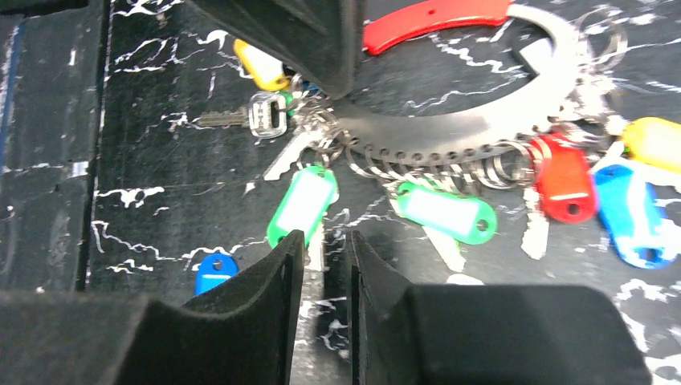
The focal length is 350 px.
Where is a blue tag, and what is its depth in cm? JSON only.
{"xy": [634, 220], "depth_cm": 15.2}
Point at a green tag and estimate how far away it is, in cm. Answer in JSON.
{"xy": [459, 216], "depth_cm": 16.3}
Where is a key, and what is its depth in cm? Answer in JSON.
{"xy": [535, 237], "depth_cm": 16.3}
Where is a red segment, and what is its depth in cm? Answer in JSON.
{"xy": [426, 18], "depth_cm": 18.4}
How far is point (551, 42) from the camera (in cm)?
17.8
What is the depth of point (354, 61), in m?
0.15
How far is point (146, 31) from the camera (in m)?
0.22
